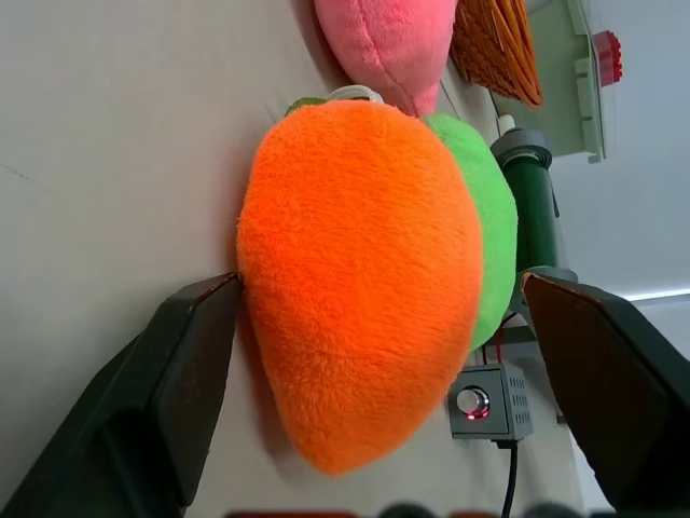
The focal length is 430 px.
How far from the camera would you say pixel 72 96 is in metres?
0.081

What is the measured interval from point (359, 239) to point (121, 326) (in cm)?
5.1

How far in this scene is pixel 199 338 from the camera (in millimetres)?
72

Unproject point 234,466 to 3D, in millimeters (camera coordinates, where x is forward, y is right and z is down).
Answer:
(93, -24, 45)

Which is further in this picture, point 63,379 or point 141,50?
point 141,50

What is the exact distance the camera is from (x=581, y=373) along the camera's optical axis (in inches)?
3.08

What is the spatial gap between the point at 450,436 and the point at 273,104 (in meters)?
0.187

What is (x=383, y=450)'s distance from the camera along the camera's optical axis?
10.1 centimetres

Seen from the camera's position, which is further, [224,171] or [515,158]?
[515,158]

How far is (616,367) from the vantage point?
69 mm

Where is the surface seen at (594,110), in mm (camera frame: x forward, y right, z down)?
(636, 380, -227)

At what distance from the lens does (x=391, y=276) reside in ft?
0.311

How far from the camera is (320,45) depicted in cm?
17.6

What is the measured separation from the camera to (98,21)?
0.292 feet

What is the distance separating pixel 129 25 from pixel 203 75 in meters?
0.020

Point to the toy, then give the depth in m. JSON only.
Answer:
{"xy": [361, 281], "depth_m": 0.095}

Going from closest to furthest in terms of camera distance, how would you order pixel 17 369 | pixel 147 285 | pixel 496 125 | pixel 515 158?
pixel 17 369
pixel 147 285
pixel 515 158
pixel 496 125
